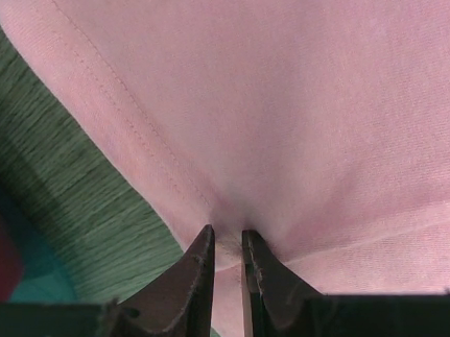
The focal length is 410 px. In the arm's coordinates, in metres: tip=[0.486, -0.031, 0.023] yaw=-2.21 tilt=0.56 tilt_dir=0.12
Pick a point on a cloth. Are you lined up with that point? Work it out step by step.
Cloth: pixel (354, 97)
Going straight down, the gripper lands at: (240, 223)
Offset right in the image: about 0.036 m
Offset up in the image: about 0.054 m
Image right, in the arm's axes = (cos(yaw), sin(yaw)) = (cos(-2.21), sin(-2.21)) = (-0.597, -0.803)
Image up, in the arm's axes = (-sin(yaw), cos(yaw)) = (0.803, -0.597)
Move = offset right * image right + offset up * image up = 0.036 * (-0.597, -0.803) + 0.054 * (0.803, -0.597) = (0.022, -0.061) m
Goal = tip + move = (0.486, -0.031) + (0.022, -0.061) = (0.508, -0.092) m
Length of the move = sqrt(0.022^2 + (-0.061)^2) = 0.065 m
Lined up (within 0.02 m)? 0.065 >= 0.02, so no
